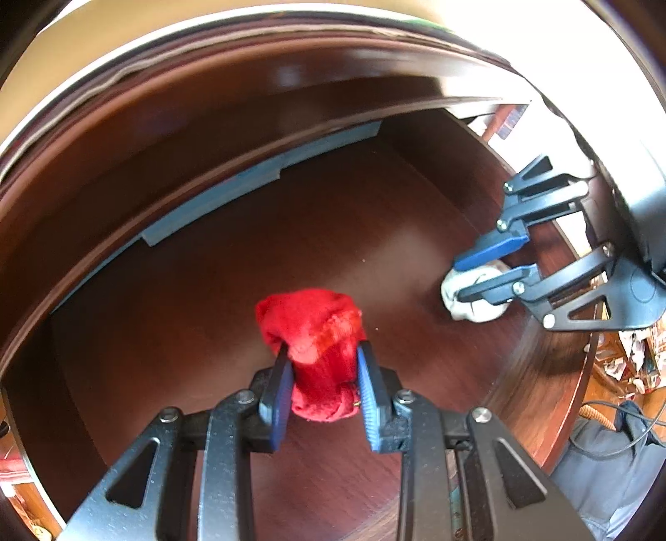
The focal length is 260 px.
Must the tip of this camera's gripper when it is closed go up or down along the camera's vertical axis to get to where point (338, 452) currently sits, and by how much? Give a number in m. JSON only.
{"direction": "down", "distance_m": 0.070}

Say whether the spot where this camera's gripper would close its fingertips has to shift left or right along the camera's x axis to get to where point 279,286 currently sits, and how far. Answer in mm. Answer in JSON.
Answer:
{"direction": "left", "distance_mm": 31}

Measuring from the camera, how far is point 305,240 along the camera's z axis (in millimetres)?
186

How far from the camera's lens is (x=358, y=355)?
4.35 inches

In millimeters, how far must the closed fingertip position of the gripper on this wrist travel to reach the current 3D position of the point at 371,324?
50

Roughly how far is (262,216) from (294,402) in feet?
0.453

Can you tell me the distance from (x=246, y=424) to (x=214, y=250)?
13.6 centimetres

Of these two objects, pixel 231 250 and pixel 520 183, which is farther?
pixel 231 250

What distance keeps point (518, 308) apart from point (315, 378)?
21.5 cm

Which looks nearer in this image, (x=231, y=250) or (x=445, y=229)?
(x=231, y=250)

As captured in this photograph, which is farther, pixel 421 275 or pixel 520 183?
pixel 421 275

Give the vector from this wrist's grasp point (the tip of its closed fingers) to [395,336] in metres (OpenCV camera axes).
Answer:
(0.048, 0.001, 0.037)

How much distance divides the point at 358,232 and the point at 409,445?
6.33 inches

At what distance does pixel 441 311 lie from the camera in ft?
0.592

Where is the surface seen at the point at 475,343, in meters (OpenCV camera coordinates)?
(0.119, 0.047, 0.174)

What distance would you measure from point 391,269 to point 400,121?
14.7cm

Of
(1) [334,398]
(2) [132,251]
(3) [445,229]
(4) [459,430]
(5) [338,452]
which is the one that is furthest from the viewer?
(3) [445,229]

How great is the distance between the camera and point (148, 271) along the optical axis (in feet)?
0.521

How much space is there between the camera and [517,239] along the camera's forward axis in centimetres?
10.7

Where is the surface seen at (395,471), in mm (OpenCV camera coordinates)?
(47, 126, 133)

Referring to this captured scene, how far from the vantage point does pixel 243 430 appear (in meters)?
0.068

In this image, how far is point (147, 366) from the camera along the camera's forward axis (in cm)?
13.5

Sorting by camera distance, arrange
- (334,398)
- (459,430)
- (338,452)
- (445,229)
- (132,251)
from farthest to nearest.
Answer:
(445,229) → (132,251) → (338,452) → (334,398) → (459,430)

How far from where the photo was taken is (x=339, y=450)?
13.5 centimetres

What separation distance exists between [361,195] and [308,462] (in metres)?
0.207

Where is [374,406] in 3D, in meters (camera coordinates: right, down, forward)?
(0.016, 0.041, 0.077)

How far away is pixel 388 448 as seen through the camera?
6.6cm
